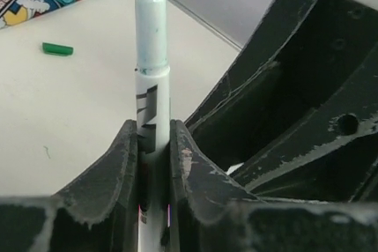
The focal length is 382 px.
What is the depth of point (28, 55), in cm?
50.9
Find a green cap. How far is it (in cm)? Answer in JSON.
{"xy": [57, 48], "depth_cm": 52.2}
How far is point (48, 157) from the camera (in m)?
0.44
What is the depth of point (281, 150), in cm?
14.6
